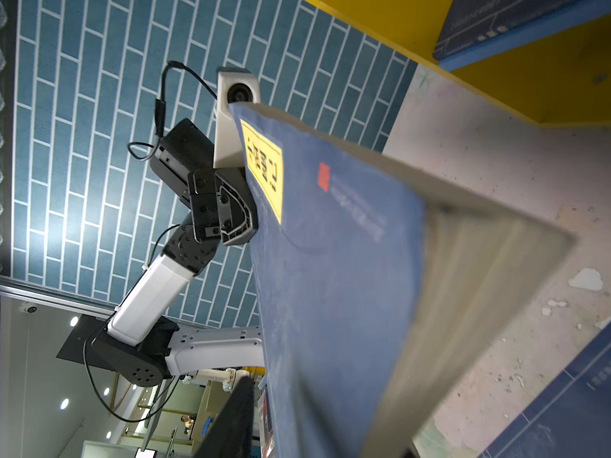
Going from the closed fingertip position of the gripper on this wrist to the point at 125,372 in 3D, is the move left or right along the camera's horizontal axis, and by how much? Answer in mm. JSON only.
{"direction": "left", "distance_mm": 268}

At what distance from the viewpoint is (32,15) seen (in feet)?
1.739

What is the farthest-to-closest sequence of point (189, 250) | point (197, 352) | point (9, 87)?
1. point (9, 87)
2. point (197, 352)
3. point (189, 250)

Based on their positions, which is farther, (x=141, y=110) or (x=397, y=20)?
(x=141, y=110)

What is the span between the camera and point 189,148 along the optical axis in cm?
30.7

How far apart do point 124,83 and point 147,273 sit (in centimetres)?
47.8

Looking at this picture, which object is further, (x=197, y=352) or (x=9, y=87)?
(x=9, y=87)

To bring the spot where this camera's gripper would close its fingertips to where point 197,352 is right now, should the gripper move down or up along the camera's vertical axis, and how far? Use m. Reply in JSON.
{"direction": "down", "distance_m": 0.132}

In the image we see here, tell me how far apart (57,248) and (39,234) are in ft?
0.160

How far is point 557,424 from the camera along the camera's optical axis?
0.198 metres

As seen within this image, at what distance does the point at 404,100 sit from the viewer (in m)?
0.627

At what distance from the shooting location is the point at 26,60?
0.546m

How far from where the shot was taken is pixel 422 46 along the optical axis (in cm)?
24.1

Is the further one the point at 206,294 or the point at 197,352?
the point at 206,294

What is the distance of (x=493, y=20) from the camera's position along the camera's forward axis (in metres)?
0.185

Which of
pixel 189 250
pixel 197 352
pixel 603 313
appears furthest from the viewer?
pixel 197 352

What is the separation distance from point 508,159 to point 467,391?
0.826 ft

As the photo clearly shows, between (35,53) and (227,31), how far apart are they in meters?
0.405

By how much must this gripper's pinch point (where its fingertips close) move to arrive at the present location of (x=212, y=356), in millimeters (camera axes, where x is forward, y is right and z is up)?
(314, -147, -140)

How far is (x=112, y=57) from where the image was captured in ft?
1.860

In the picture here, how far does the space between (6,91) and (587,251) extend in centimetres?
99.2

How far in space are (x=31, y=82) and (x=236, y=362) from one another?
714 millimetres

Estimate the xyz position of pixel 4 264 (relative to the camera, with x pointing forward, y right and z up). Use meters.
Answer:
(0.649, -0.794, -0.087)

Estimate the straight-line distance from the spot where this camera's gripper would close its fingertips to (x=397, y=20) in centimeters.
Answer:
27.6

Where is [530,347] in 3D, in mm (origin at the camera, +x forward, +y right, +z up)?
(237, 203, -101)

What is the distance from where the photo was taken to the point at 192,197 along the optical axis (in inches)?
9.75

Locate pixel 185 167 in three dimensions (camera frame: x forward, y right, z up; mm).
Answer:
(309, -146, 68)
